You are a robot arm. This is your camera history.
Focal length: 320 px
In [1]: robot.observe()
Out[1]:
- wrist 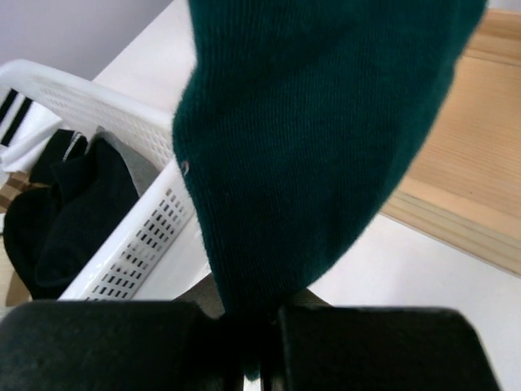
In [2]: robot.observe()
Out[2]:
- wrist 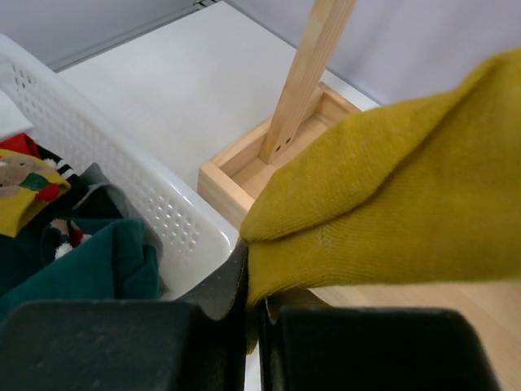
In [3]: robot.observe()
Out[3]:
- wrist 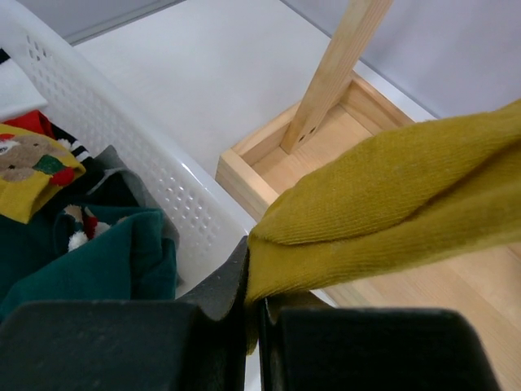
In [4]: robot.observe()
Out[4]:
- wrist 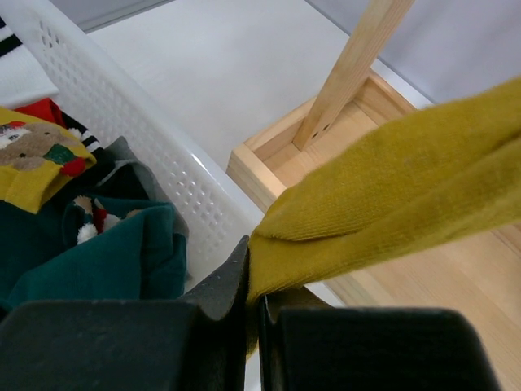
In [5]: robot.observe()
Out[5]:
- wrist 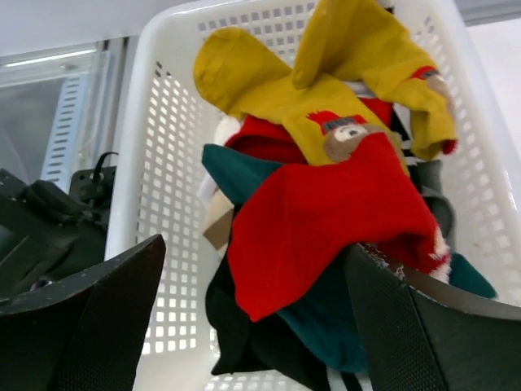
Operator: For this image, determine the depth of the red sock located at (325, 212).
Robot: About 0.145 m
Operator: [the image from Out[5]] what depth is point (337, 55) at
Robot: About 0.277 m
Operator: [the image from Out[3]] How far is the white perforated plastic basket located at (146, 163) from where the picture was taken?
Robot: About 0.266 m
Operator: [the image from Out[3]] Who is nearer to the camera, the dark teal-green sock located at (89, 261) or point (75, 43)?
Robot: The dark teal-green sock located at (89, 261)
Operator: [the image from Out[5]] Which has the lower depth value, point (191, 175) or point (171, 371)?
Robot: Point (171, 371)
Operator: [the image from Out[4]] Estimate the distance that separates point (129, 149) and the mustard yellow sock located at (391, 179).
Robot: About 0.255 m
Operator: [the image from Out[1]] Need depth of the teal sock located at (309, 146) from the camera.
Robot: About 0.080 m
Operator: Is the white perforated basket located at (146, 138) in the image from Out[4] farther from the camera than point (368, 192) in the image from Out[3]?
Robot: Yes
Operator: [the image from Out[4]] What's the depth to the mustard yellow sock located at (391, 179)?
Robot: About 0.074 m
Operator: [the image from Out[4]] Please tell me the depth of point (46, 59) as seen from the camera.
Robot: About 0.295 m
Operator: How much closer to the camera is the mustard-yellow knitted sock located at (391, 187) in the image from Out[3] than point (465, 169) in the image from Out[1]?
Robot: 0.216 m
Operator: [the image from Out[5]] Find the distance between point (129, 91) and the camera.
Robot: About 0.266 m
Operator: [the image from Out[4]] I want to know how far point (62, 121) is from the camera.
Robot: About 0.273 m
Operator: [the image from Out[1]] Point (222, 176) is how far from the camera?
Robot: About 0.070 m
